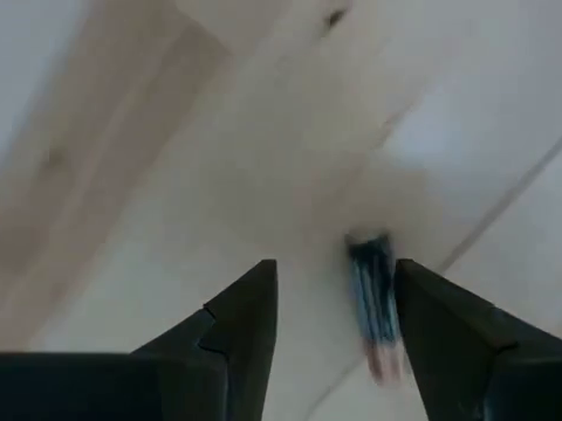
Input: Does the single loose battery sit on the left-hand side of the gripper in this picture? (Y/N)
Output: N
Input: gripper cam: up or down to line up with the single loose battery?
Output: Down
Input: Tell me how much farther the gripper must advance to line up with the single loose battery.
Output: 0.4 in
